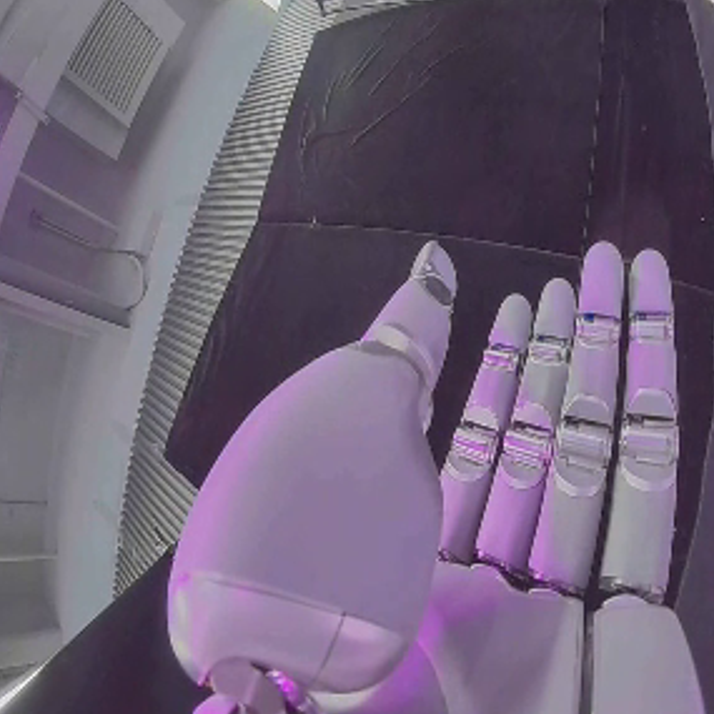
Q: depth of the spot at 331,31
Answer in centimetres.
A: approx. 114.0 cm
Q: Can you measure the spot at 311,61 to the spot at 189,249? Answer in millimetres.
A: approx. 792 mm
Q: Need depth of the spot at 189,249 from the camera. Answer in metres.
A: approx. 1.349 m
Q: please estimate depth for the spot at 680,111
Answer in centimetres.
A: approx. 48.9 cm
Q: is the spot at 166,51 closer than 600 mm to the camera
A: no
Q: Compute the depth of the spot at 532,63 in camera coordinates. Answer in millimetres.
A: approx. 707 mm
